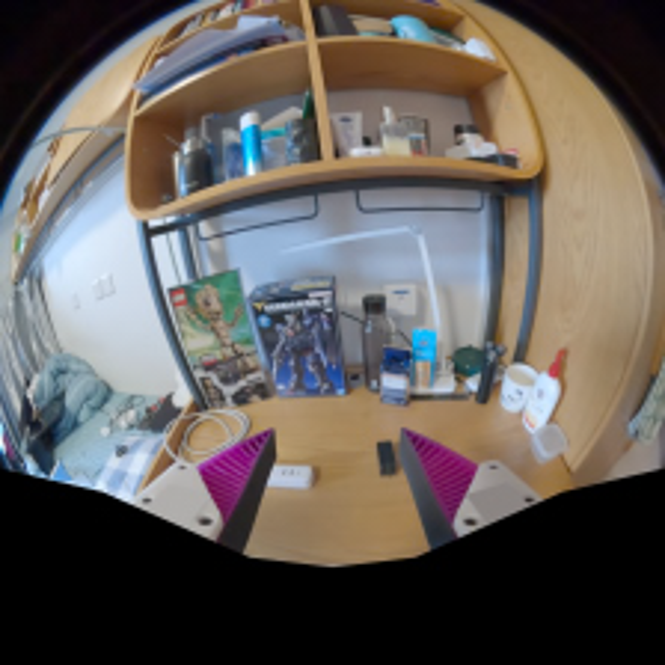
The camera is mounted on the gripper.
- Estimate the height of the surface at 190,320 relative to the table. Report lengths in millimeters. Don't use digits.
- two hundred seventy millimetres
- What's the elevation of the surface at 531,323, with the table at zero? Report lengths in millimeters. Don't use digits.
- one hundred ninety-six millimetres
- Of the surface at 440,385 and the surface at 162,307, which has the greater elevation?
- the surface at 162,307
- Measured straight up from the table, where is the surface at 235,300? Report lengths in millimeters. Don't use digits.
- two hundred ninety-three millimetres
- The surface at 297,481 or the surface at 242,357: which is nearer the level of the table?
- the surface at 297,481
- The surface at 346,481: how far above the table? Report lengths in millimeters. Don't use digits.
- zero millimetres
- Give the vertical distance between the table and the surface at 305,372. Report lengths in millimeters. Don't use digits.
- eighty-nine millimetres
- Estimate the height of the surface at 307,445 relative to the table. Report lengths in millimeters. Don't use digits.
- zero millimetres
